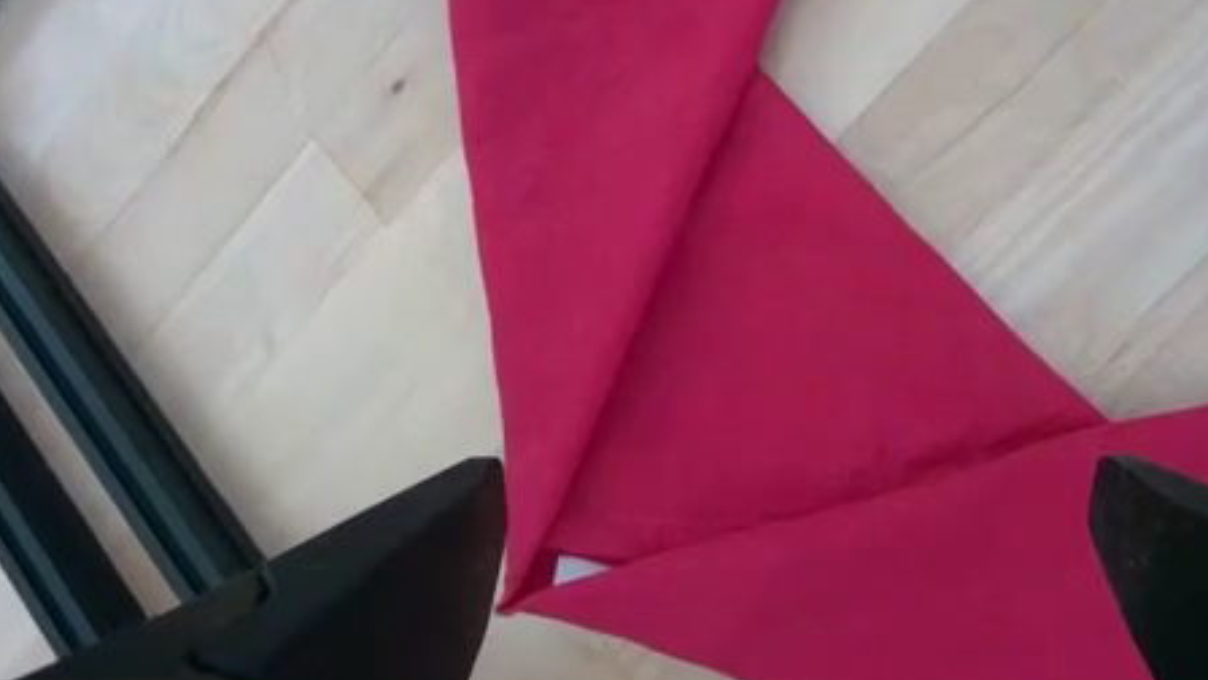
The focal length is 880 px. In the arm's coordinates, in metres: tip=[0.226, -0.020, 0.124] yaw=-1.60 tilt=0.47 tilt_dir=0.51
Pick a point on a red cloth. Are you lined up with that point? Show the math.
Red cloth: at (802, 441)
Where the gripper would land: (889, 445)
Error right in the picture ≈ -0.024 m
Error up in the picture ≈ 0.000 m
Picture right, in the arm's axes = (cos(yaw), sin(yaw)) = (cos(-1.60), sin(-1.60)) = (-0.029, -1.000)
Picture up, in the arm's axes = (-sin(yaw), cos(yaw)) = (1.000, -0.029)
Move = error right × picture right + error up × picture up = -0.024 × (-0.029, -1.000) + 0.000 × (1.000, -0.029) = (0.001, 0.024) m
Target = tip + move = (0.226, -0.020) + (0.001, 0.024) = (0.227, 0.004) m
Distance to move = √(0.001² + 0.024²) = 0.024 m
Lined up (within 0.02 m)? 0.024 ≥ 0.02, so no
